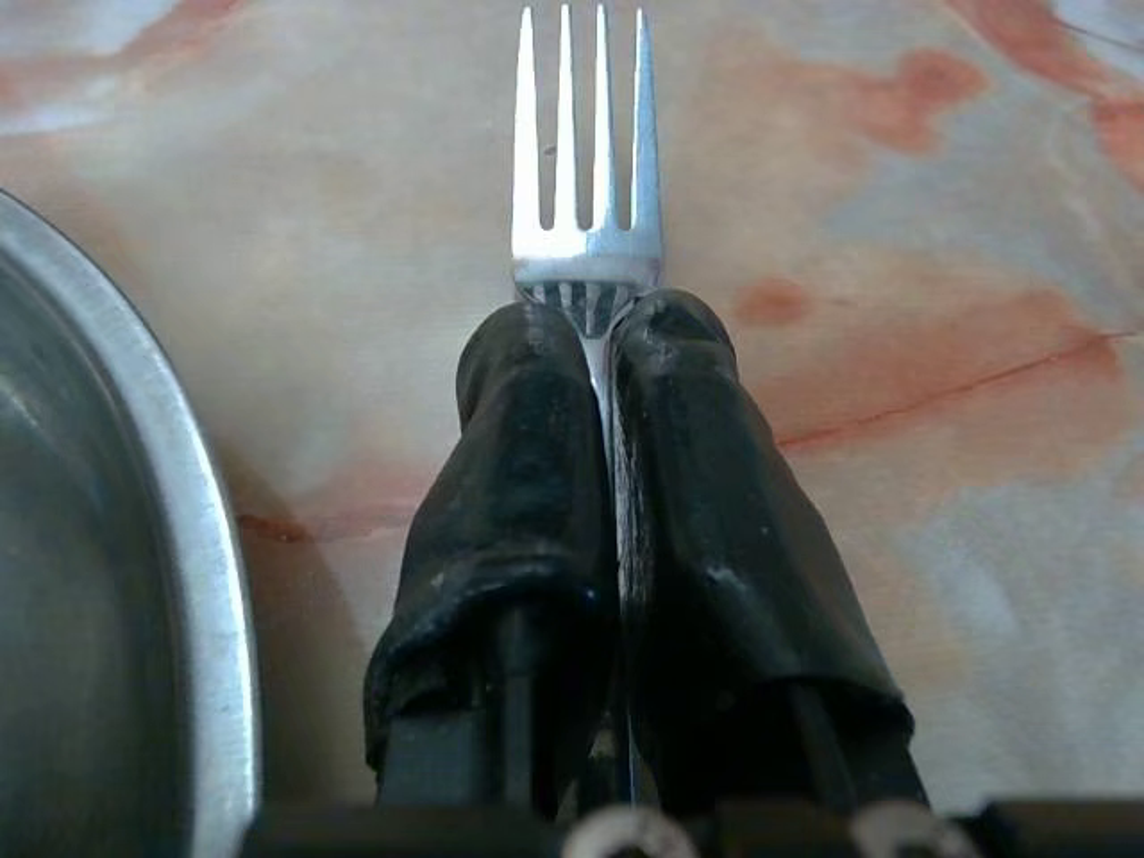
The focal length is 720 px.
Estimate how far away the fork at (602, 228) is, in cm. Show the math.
True size ~ 2.6 cm
Opposite edges: (512, 228), (660, 228)
Apparent size = 660 - 512 = 148 px
Depth = focal length * true size / apparent size = 720 * 2.6 / 148 = 12.6 cm
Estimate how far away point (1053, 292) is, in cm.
13.2
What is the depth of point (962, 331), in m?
0.125
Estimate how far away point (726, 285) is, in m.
0.125
